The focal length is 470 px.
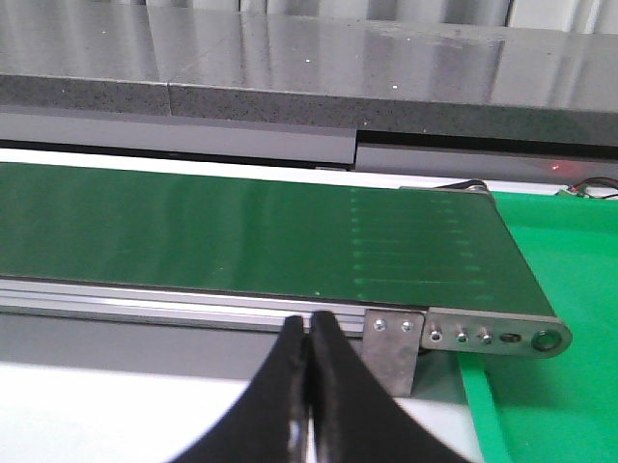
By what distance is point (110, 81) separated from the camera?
53.7 cm

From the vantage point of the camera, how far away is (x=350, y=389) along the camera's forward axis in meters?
0.079

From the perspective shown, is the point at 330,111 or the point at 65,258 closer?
the point at 65,258

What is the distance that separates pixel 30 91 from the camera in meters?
0.548

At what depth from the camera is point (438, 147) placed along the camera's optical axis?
579 millimetres

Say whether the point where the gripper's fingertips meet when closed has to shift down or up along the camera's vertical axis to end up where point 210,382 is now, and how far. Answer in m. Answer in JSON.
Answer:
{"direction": "down", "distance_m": 0.072}

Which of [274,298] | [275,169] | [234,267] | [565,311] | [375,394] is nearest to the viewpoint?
[375,394]

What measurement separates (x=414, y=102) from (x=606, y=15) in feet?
2.588

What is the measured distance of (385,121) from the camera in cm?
54.3

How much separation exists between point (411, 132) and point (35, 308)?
0.413 m

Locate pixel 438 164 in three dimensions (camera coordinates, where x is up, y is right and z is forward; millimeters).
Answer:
(69, 164, 586)

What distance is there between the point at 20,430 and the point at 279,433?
0.274 m

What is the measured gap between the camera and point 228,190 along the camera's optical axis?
14.93 inches

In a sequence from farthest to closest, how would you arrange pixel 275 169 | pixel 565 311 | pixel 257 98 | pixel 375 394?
pixel 275 169, pixel 257 98, pixel 565 311, pixel 375 394

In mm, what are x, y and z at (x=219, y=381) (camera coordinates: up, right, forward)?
(-104, -55, 308)

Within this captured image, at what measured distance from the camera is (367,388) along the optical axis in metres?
0.080

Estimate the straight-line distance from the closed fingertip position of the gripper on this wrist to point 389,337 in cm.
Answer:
17.1

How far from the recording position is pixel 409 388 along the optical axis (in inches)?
11.72

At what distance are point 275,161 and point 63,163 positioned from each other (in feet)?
0.824

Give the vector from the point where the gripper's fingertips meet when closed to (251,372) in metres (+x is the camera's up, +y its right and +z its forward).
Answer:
(-0.068, -0.039, 0.197)

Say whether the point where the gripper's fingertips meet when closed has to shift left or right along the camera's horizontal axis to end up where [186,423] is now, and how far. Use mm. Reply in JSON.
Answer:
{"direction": "left", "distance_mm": 73}

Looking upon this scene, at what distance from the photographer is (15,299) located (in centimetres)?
28.5

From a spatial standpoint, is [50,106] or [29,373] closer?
[29,373]

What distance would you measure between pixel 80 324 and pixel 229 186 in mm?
146

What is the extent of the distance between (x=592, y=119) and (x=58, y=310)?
1.787 ft

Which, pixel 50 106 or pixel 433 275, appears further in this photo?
pixel 50 106

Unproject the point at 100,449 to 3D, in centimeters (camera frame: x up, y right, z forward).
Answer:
(-12.6, -11.3, 26.4)
